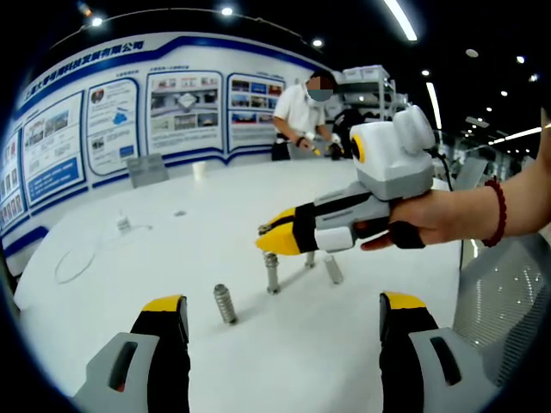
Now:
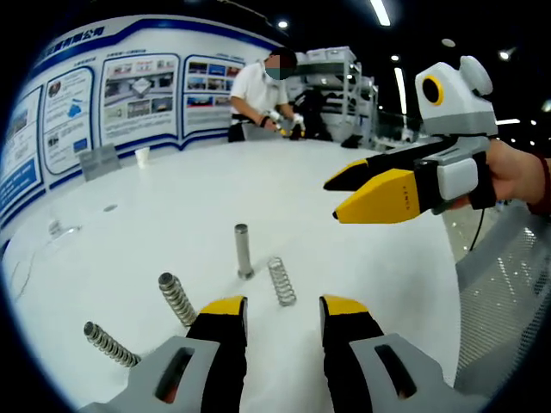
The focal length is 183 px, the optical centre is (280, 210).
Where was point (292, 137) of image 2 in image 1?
[333, 156]
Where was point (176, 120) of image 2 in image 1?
[221, 135]
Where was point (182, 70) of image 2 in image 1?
[225, 87]
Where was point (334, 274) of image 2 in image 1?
[365, 268]
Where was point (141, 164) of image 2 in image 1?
[197, 177]
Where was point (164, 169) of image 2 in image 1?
[221, 184]
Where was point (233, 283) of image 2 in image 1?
[300, 270]
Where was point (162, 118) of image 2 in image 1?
[208, 132]
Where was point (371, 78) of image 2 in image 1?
[405, 95]
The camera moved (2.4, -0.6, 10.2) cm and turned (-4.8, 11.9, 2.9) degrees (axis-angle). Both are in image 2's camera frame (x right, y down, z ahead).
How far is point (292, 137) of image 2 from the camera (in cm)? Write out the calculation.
Same point in image 1: (333, 156)
Lens distortion: small
Corrected for the turn = (333, 156) rotated by (4.8, -11.9, -2.9) degrees = (291, 139)
Shift in y = 139 - 137 = 2 px, too small to triangulate
Depth ≈ 144.3 cm
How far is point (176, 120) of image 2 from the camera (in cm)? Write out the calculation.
Same point in image 1: (221, 135)
Lens distortion: too large to triangulate
Depth ≈ 170.6 cm
